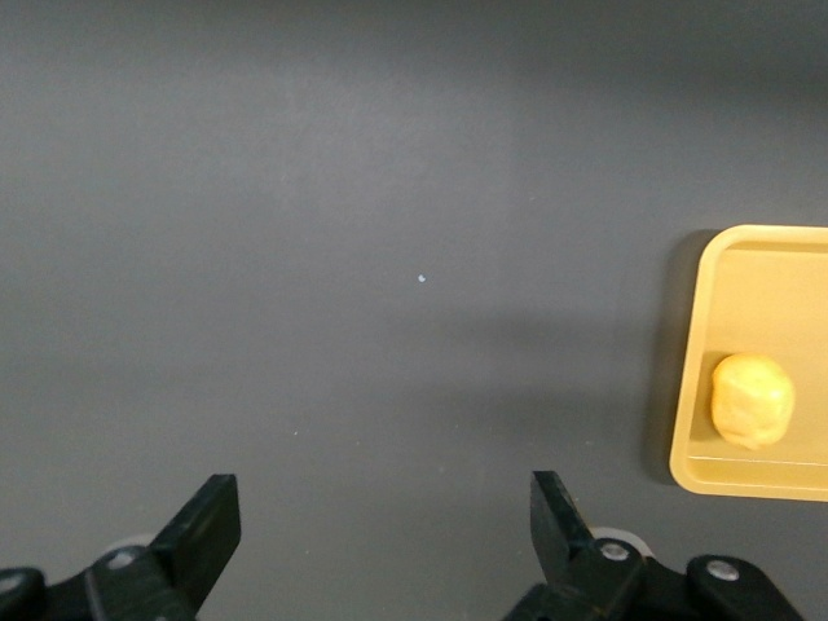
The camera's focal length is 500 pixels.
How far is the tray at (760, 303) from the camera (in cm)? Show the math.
Real span ≈ 26.4 cm
Edge pixels: (749, 225), (749, 496)
Span in the image = 496 − 225 = 271 px
Depth = focal length × real span ÷ span in the image = 500 × 26.4 ÷ 271 = 48.7 cm
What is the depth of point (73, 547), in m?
0.581
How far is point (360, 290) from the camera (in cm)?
49.8
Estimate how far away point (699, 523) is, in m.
0.529
